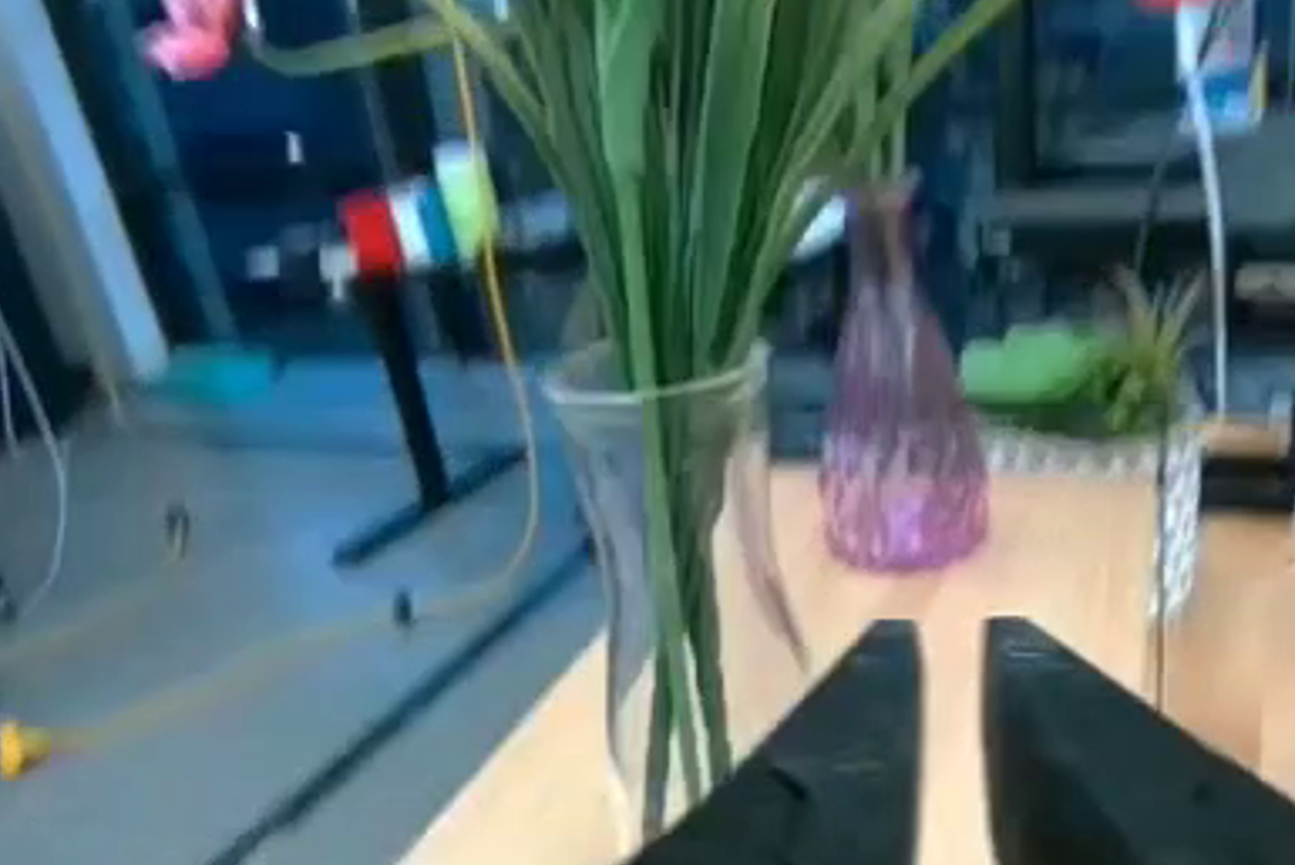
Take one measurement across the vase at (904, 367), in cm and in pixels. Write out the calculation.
Physical span ≈ 14.7 cm
Opposite edges: (904, 186), (904, 570)
Span in pixels = 570 − 186 = 384 px
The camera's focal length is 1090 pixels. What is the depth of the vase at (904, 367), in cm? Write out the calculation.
Distance from the camera = focal length × physical span ÷ span in pixels = 1090 × 14.7 ÷ 384 = 41.7 cm
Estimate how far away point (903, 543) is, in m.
0.430
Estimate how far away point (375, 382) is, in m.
4.147
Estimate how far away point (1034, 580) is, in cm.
41.2
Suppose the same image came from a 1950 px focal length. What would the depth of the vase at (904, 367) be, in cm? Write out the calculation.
Distance from the camera = focal length × physical span ÷ span in pixels = 1950 × 14.7 ÷ 384 = 74.6 cm
